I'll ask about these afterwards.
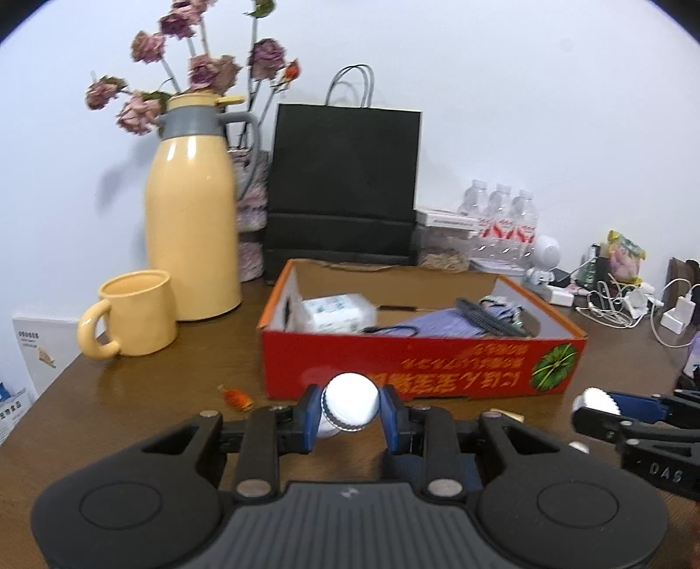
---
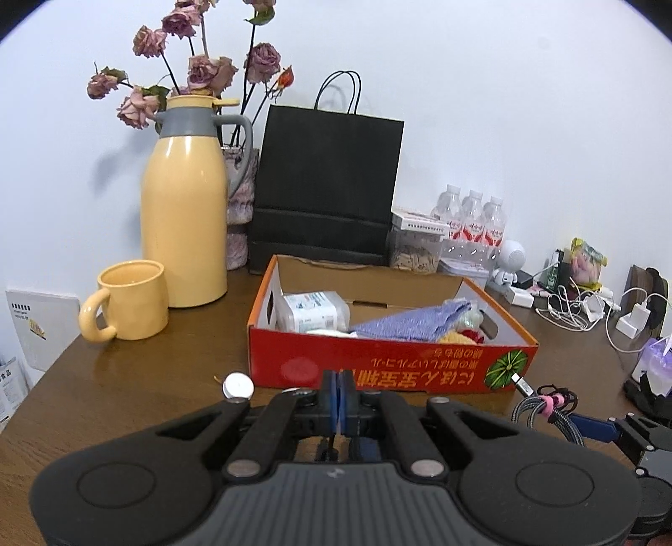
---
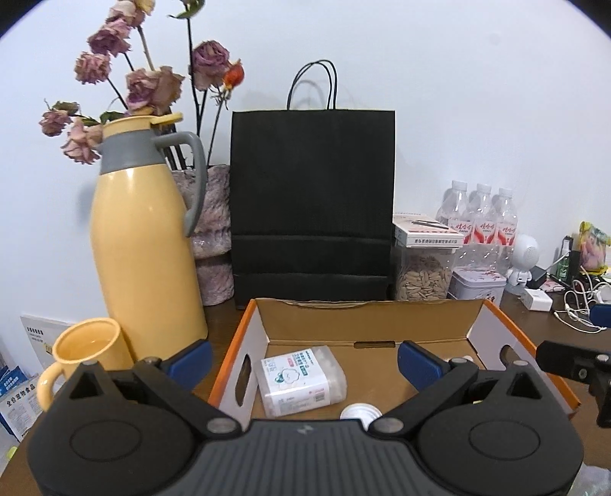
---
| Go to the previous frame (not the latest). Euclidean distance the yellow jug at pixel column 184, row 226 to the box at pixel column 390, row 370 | 319 mm |
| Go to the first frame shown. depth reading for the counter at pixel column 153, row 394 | 261 mm |
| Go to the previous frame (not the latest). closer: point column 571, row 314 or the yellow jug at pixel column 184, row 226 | The yellow jug at pixel column 184, row 226 |
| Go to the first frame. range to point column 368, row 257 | 557 mm |
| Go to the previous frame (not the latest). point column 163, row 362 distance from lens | 308 mm |
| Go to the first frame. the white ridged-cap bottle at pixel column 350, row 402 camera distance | 143 mm |
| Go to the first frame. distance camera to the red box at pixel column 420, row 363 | 266 mm |
